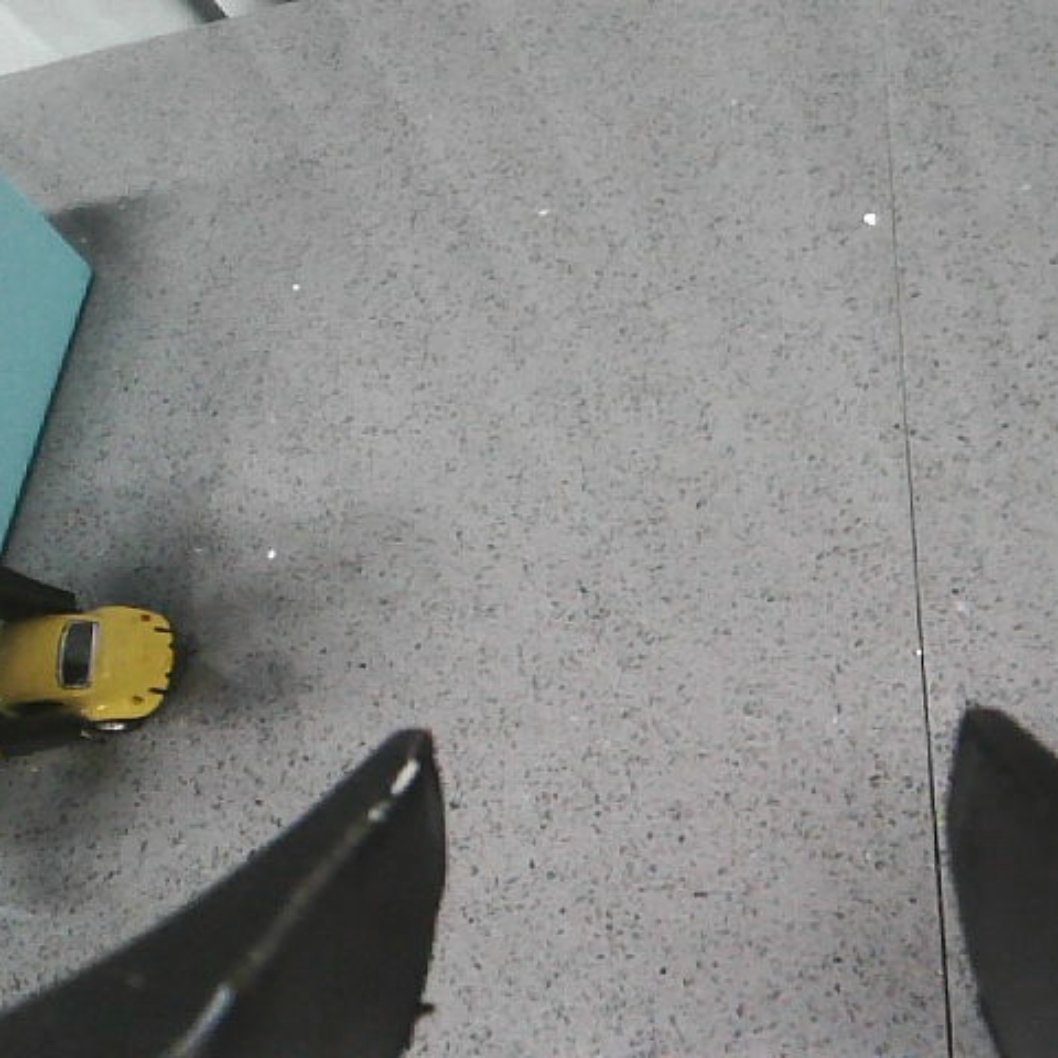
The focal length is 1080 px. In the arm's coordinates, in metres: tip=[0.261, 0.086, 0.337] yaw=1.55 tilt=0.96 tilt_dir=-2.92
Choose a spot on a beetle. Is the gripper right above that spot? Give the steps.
Beetle: at (78, 660)
Where the gripper would land: (991, 1029)
Offset right in the picture: about -0.299 m
Offset up in the picture: about 0.131 m
Picture right, in the arm's axes = (cos(yaw), sin(yaw)) = (cos(1.55), sin(1.55)) = (0.021, 1.000)
Picture up, in the arm's axes = (-sin(yaw), cos(yaw)) = (-1.000, 0.021)
Move = offset right * picture right + offset up * picture up = -0.299 * (0.021, 1.000) + 0.131 * (-1.000, 0.021) = (-0.137, -0.296) m
Target = tip + move = (0.261, 0.086) + (-0.137, -0.296) = (0.124, -0.210) m
Length of the move = sqrt((-0.137)^2 + (-0.296)^2) = 0.326 m
Lined up (within 0.02 m)? 0.326 >= 0.02, so no
